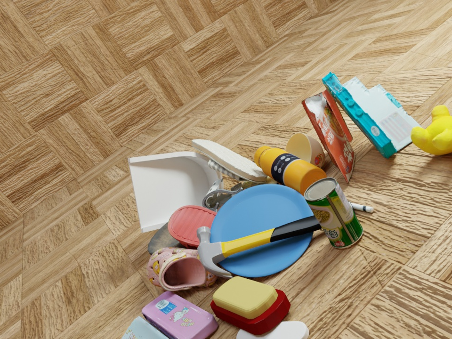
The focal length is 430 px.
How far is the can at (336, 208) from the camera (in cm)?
79.4
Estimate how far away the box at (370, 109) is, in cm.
101.0
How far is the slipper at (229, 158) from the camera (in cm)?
118.5
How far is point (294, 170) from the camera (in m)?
1.00
